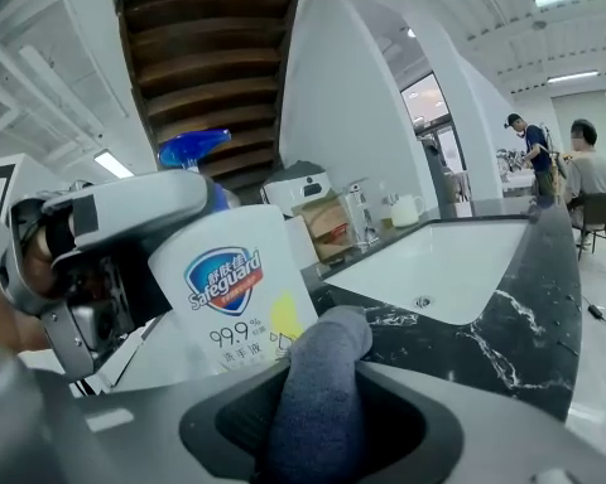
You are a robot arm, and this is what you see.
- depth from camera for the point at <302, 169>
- Approx. 1477 mm
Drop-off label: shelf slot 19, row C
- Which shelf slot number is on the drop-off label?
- The label says shelf slot 19.
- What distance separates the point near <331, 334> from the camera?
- Approx. 93 mm
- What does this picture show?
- A gripper is at a white Safeguard pump bottle with a blue top, beside a sink set in a dark marbled counter.
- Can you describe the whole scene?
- A white pump bottle with a blue top is close to the camera, between parts of a gripper, next to a white sink in a black counter with white veins. Behind it are pale walls and the underside of a brown staircase. Two people are in the background on the right, one standing and one seated.
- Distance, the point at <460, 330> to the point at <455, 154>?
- Approx. 7731 mm
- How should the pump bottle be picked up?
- Grip it around the body and keep it upright, without pressing the pump.
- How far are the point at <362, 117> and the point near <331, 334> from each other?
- Approx. 1431 mm
